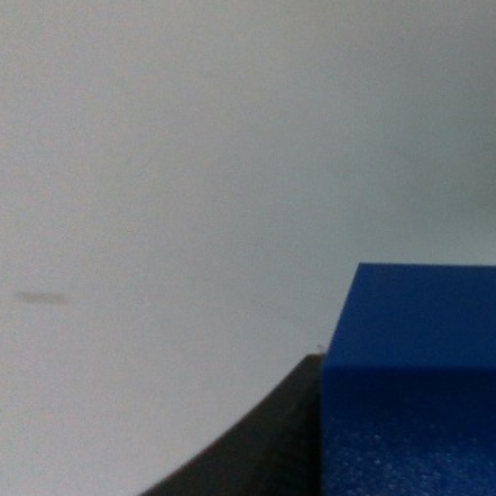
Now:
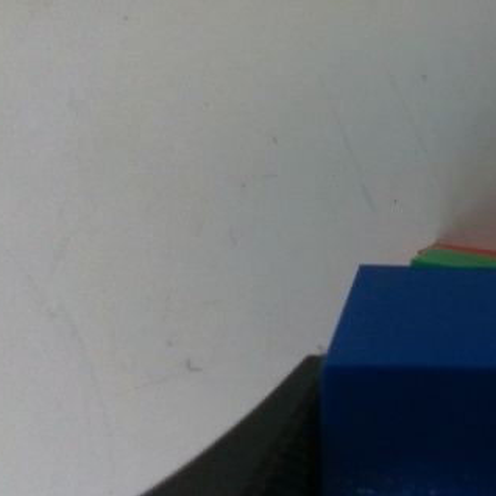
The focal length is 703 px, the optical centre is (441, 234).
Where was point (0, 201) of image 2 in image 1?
out of view
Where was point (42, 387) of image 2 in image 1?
out of view
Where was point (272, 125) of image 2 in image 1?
out of view
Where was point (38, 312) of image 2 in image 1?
out of view
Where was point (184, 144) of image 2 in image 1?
out of view
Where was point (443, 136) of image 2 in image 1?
out of view
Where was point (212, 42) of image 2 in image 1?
out of view
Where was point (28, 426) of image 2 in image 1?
out of view
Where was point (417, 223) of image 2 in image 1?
out of view
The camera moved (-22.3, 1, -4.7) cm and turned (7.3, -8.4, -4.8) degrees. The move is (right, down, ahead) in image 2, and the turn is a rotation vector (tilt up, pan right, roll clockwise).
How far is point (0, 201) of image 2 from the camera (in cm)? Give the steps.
In image 1: out of view, so can't triangulate
Depth ≈ 24.7 cm
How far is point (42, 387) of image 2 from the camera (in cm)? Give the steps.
In image 1: out of view, so can't triangulate
Depth ≈ 24.6 cm
